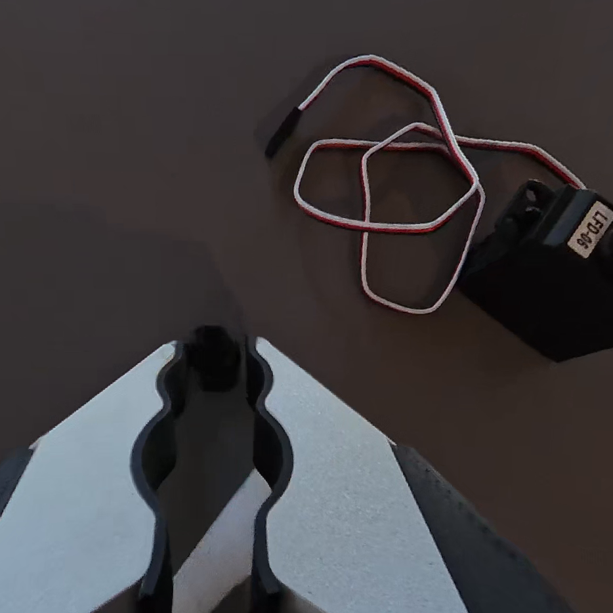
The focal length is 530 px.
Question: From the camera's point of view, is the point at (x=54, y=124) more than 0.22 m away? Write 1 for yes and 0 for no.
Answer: 0

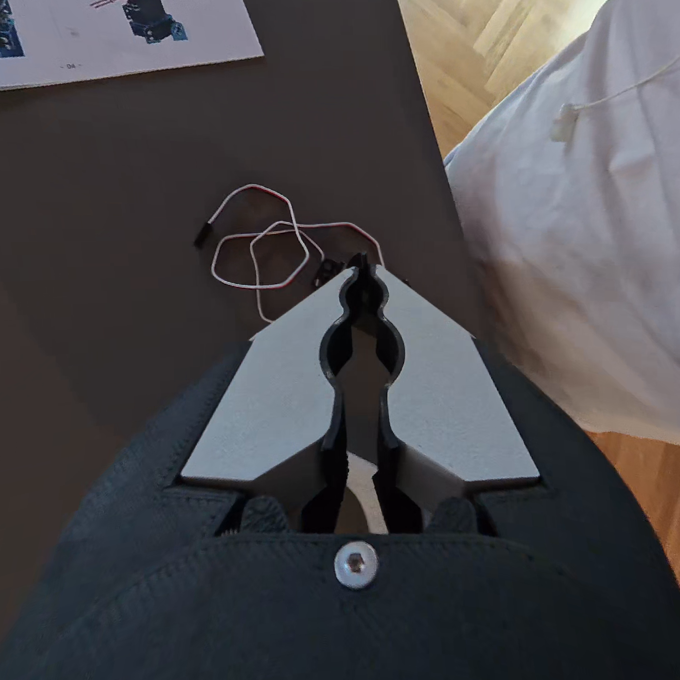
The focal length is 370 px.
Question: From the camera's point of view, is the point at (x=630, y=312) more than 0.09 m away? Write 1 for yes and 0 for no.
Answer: 1

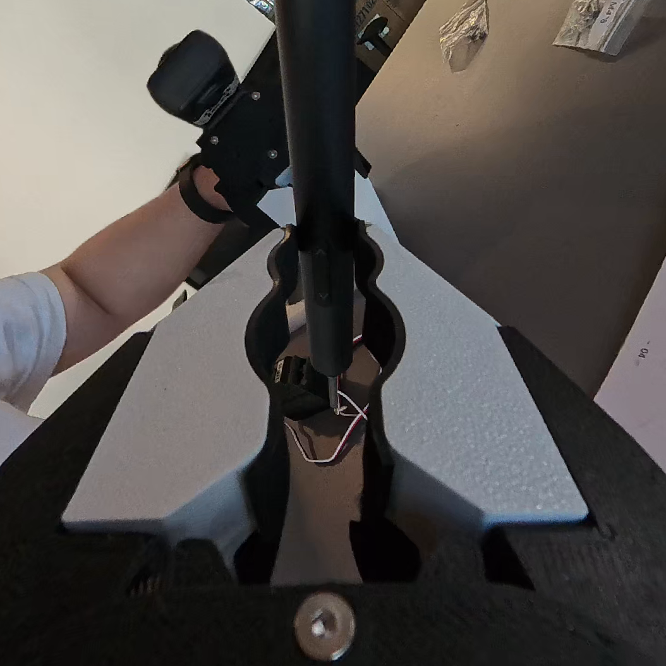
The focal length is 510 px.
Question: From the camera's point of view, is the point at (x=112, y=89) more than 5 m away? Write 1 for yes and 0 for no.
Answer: 0

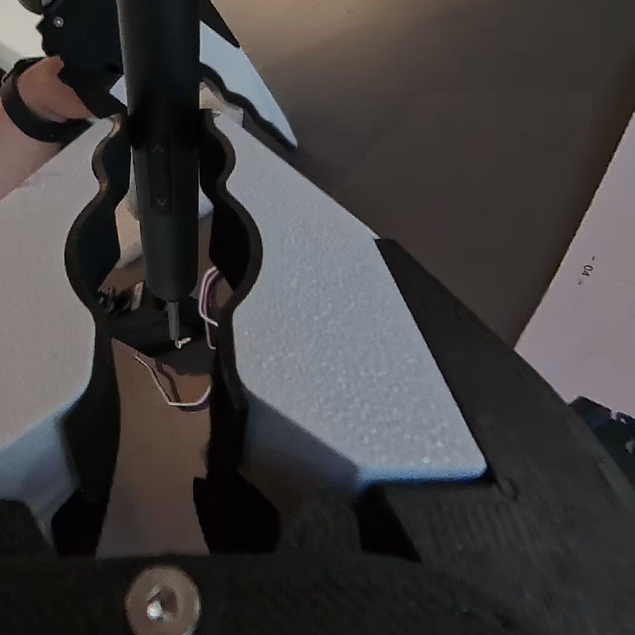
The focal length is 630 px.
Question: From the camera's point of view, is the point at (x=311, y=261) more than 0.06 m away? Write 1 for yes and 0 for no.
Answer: 1

